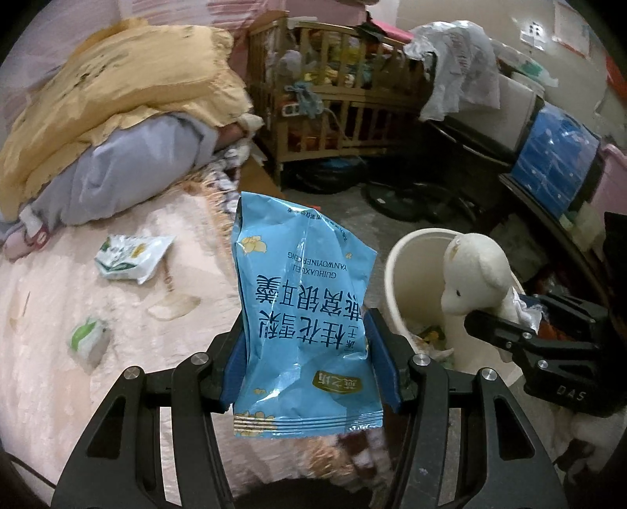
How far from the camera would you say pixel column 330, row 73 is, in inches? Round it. The camera is 30 in from pixel column 330, row 73.
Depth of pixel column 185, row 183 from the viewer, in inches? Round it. The camera is 14 in from pixel column 185, row 183.
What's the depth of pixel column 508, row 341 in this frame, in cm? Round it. 10 cm.
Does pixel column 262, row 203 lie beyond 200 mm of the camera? No
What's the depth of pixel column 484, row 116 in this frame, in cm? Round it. Roughly 75 cm.
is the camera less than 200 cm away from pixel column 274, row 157 Yes
